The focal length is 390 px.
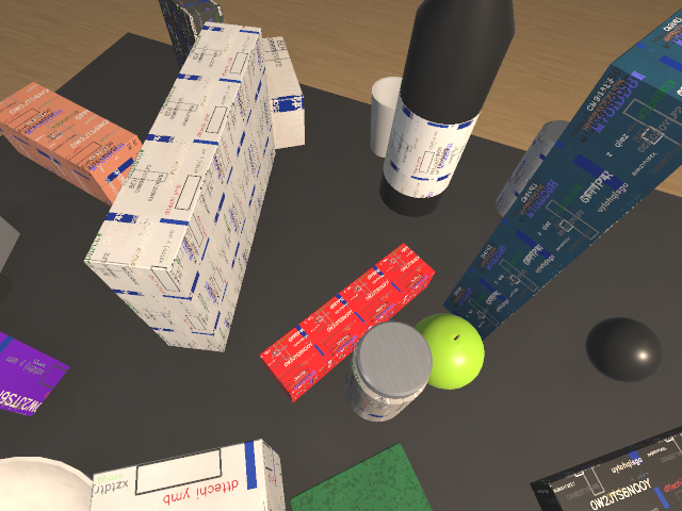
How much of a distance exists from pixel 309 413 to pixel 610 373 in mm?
306

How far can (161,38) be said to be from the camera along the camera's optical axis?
6.917 ft

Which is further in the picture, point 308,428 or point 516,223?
point 308,428

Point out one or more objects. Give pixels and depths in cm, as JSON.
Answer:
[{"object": "box", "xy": [69, 141], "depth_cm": 46.5}, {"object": "ball", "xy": [624, 349], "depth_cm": 38.2}]

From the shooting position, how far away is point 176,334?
0.38m

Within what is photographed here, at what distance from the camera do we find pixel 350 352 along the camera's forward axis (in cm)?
42.2

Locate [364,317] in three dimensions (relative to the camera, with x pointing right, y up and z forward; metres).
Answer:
(0.025, -0.064, 0.406)

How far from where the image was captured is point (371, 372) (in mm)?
298

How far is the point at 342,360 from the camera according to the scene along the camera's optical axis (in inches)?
16.56

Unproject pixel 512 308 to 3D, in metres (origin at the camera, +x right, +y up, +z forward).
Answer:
(0.160, -0.049, 0.368)

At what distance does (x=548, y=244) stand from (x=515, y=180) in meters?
0.22

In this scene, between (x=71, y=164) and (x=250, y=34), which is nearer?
(x=250, y=34)

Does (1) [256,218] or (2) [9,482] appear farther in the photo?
(1) [256,218]

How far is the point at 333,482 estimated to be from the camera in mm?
340

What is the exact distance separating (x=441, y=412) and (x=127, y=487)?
28.6 centimetres

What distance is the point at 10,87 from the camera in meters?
1.84

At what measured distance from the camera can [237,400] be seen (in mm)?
394

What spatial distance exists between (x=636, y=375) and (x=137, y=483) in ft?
1.43
